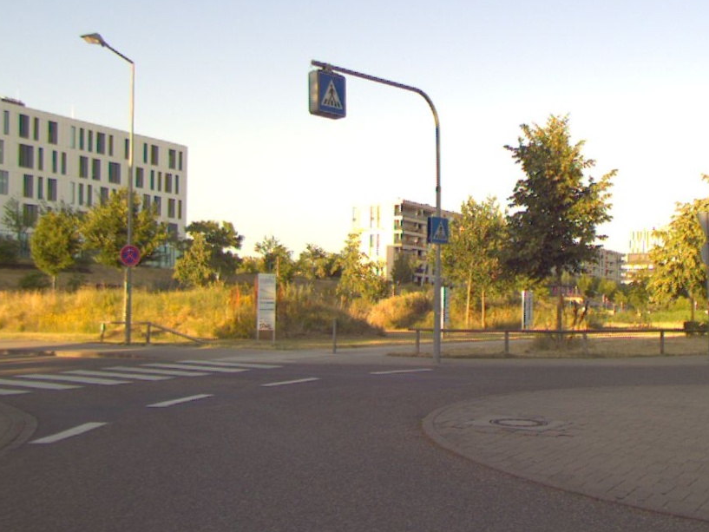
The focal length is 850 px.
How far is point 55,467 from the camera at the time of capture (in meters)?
8.02

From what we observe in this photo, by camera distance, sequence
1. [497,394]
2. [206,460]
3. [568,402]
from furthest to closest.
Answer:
[497,394] > [568,402] > [206,460]

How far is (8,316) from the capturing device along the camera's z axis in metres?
38.7

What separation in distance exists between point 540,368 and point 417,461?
10646 mm

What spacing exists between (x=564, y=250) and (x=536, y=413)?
14.4m

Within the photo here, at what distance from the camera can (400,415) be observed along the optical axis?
10.9 m

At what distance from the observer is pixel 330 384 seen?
593 inches

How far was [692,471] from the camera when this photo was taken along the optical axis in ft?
24.0

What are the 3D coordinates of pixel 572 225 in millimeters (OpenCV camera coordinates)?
(6483, -1162, 25125)

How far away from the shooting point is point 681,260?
4042 centimetres

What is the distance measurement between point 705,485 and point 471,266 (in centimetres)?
3601

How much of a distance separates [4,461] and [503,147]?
19564mm

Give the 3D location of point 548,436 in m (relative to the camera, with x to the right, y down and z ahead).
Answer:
(2.12, 1.78, 9.10)

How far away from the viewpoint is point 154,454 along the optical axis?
855 cm

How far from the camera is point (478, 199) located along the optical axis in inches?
1746

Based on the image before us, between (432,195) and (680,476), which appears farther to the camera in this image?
(432,195)

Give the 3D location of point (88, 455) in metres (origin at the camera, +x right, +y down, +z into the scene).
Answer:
(-2.62, 1.80, 8.56)

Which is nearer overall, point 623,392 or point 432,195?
point 623,392

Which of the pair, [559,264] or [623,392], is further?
[559,264]

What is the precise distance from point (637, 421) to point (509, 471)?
3.61 m

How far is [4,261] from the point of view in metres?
81.3

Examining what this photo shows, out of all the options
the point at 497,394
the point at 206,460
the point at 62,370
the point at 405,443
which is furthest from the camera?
the point at 62,370

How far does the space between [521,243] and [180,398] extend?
13.4m
